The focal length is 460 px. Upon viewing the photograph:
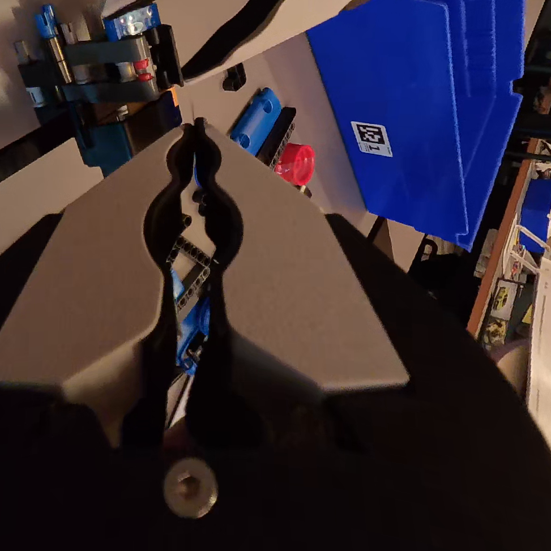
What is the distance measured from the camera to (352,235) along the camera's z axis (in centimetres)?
9.5

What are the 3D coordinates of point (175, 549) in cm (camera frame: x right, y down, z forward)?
(-1.1, 2.6, 5.1)

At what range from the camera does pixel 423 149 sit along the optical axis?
0.38 m

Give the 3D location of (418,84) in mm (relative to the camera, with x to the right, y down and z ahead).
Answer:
(98, -135, 315)

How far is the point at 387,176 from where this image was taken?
0.44 meters

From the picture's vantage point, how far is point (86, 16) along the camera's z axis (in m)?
0.17

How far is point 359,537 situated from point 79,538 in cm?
2.8

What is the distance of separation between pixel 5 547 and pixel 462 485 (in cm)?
5.1

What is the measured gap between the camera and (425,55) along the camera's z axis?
0.944 ft

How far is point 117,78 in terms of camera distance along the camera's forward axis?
0.445 ft

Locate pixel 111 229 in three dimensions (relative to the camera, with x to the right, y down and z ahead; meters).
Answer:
(-0.033, -0.009, 0.086)

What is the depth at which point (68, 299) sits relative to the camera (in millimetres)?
74

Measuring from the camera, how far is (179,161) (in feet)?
0.37

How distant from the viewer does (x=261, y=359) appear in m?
0.07
